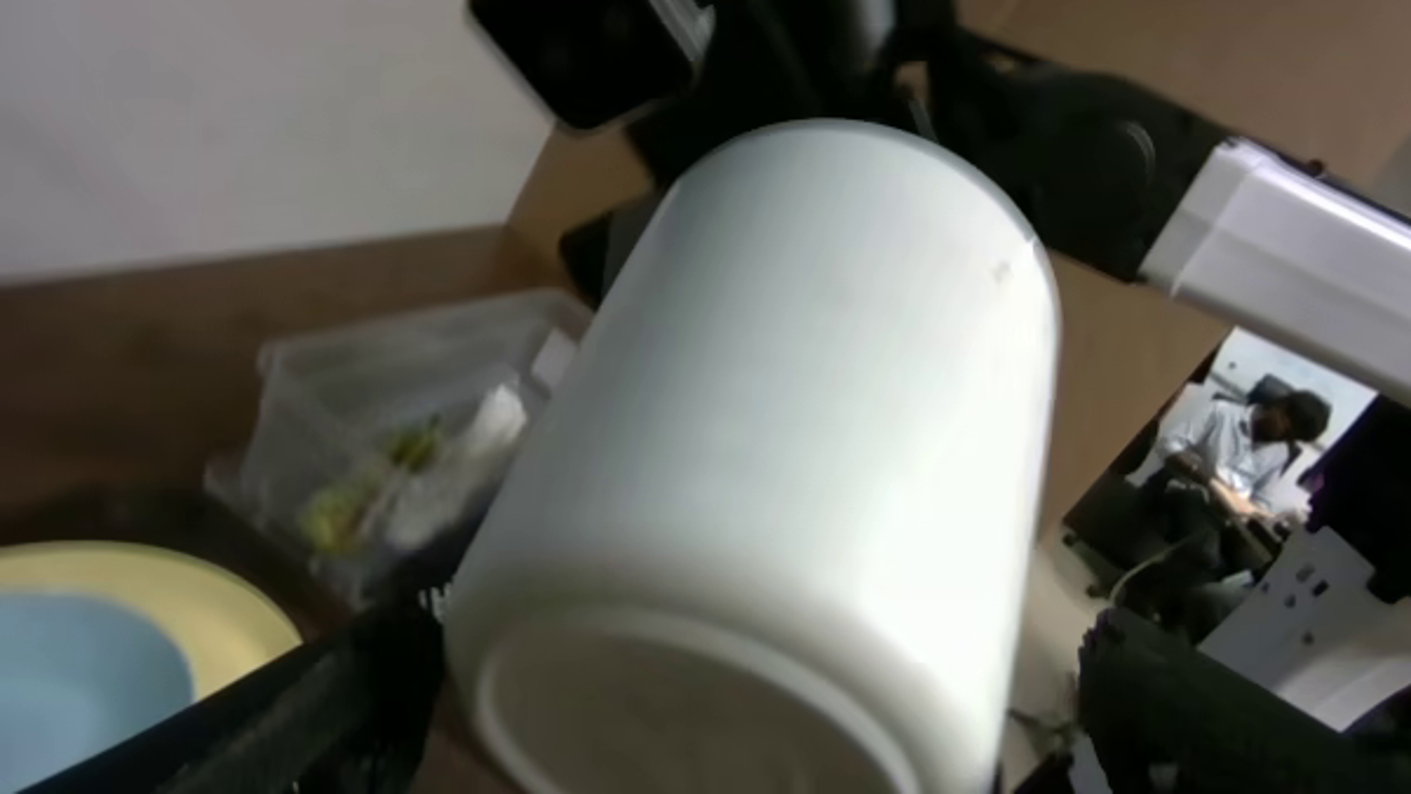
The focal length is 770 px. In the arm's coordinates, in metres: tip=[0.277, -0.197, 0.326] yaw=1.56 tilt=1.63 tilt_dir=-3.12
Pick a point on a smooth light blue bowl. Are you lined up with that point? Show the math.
Smooth light blue bowl: at (97, 677)
Going straight down, the gripper lands at: (750, 642)
Error right in the image ≈ -0.153 m
Error up in the image ≈ 0.179 m, after correcting for the viewing angle (in raw pixels, the point is below the landing spot)
Image right, in the arm's axes = (cos(yaw), sin(yaw)) = (cos(1.56), sin(1.56)) = (0.011, 1.000)
Image up, in the arm's axes = (-sin(yaw), cos(yaw)) = (-1.000, 0.011)
Move = error right × image right + error up × image up = -0.153 × (0.011, 1.000) + 0.179 × (-1.000, 0.011) = (-0.181, -0.151) m
Target = tip + move = (0.277, -0.197) + (-0.181, -0.151) = (0.096, -0.348) m
Distance to move = √((-0.181)² + (-0.151)²) = 0.236 m
Lined up (within 0.02 m)? 0.236 ≥ 0.02, so no
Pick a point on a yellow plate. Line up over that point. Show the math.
Yellow plate: at (205, 607)
Going straight down, the gripper lands at: (750, 642)
Error right in the image ≈ -0.144 m
Error up in the image ≈ 0.238 m
Image right, in the arm's axes = (cos(yaw), sin(yaw)) = (cos(1.56), sin(1.56)) = (0.011, 1.000)
Image up, in the arm's axes = (-sin(yaw), cos(yaw)) = (-1.000, 0.011)
Move = error right × image right + error up × image up = -0.144 × (0.011, 1.000) + 0.238 × (-1.000, 0.011) = (-0.240, -0.141) m
Target = tip + move = (0.277, -0.197) + (-0.240, -0.141) = (0.037, -0.338) m
Distance to move = √((-0.240)² + (-0.141)²) = 0.278 m
Lined up to begin with (within 0.02 m)? 0.278 ≥ 0.02, so no
